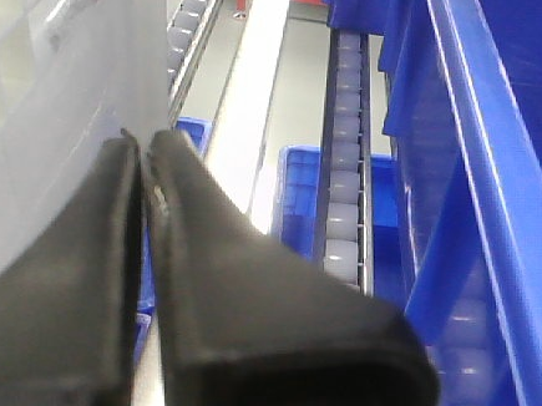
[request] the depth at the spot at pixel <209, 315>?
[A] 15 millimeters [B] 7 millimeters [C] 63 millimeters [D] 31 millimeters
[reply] C
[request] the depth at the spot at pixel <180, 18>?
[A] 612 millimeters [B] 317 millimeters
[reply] A
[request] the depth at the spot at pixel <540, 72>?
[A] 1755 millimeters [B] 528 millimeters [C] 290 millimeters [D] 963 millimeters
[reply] B
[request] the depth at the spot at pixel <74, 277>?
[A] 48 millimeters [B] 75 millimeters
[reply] B
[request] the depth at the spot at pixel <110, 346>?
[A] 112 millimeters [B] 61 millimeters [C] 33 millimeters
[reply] B
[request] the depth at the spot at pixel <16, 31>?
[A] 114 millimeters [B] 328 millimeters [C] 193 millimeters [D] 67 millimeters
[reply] C
